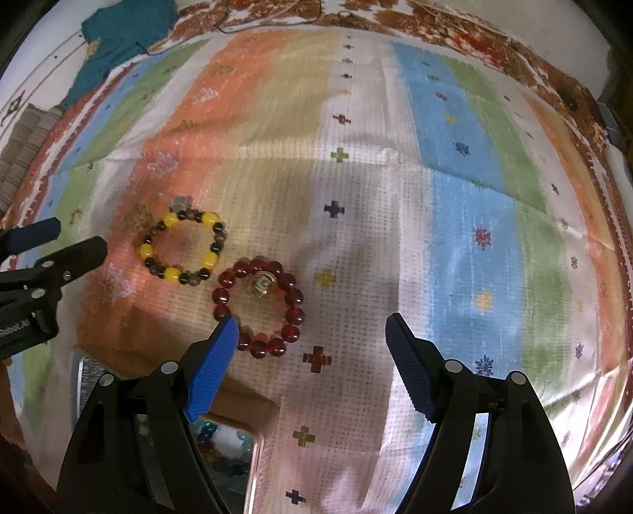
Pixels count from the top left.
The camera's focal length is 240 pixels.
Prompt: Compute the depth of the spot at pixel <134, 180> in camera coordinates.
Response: Approximately 207 mm.

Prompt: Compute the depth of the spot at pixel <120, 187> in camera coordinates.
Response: Approximately 204 mm.

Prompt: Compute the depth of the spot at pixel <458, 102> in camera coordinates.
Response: Approximately 259 mm.

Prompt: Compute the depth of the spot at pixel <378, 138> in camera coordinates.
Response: Approximately 219 mm.

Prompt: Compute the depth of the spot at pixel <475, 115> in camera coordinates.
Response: Approximately 252 mm.

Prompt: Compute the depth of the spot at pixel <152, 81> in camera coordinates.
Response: Approximately 288 mm.

